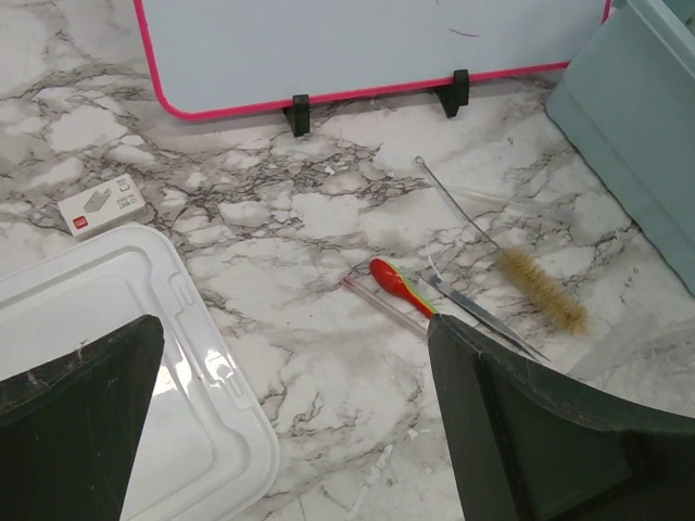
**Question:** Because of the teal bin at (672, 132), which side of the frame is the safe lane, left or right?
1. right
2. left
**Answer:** 2

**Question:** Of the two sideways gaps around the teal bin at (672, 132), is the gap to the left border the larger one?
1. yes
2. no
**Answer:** 1

